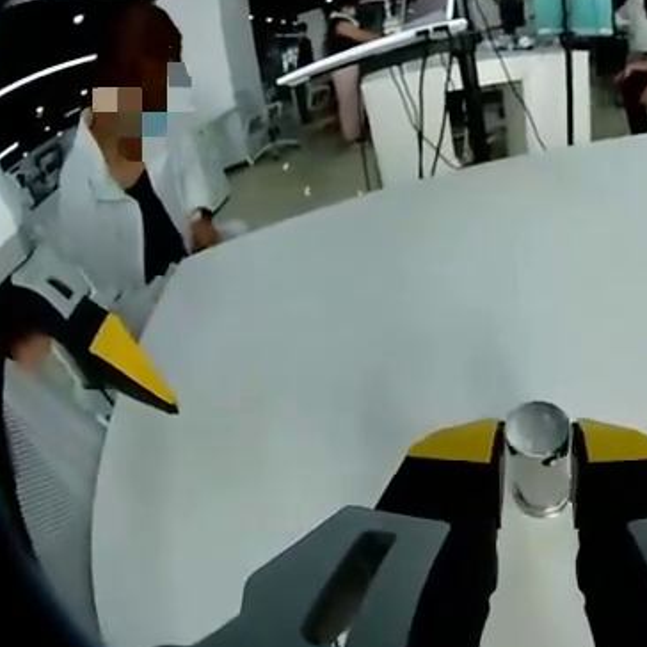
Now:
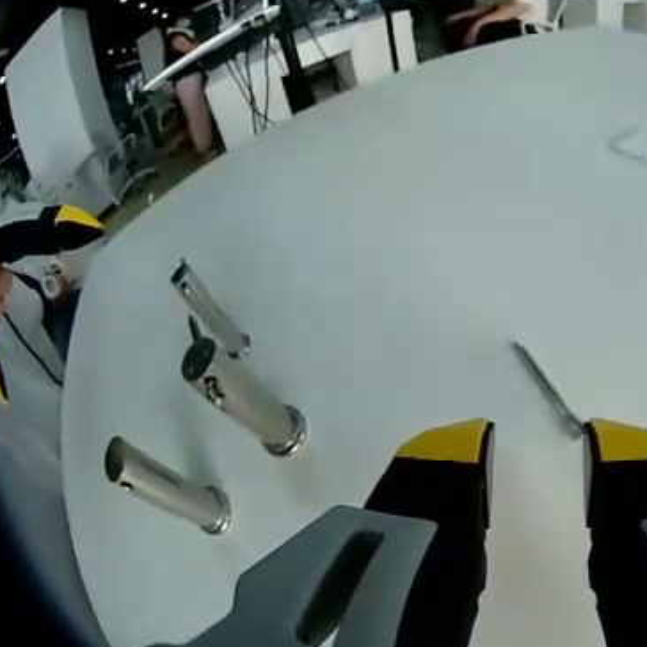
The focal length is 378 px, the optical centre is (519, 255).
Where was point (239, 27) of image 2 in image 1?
[411, 34]
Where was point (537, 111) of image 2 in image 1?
out of view
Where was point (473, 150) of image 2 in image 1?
out of view
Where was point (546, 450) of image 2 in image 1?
out of view
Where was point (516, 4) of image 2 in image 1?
out of view
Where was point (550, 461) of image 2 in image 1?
out of view
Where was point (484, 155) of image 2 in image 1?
out of view
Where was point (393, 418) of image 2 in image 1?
out of view
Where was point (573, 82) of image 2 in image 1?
out of view
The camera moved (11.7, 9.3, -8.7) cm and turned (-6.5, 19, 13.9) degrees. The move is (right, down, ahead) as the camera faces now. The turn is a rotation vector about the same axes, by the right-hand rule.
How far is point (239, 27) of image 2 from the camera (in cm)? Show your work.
In image 1: (411, 34)
Lens distortion: too large to triangulate
Estimated depth ≈ 38.6 cm
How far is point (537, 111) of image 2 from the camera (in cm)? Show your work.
In image 1: out of view, so can't triangulate
Estimated depth ≈ 38.4 cm
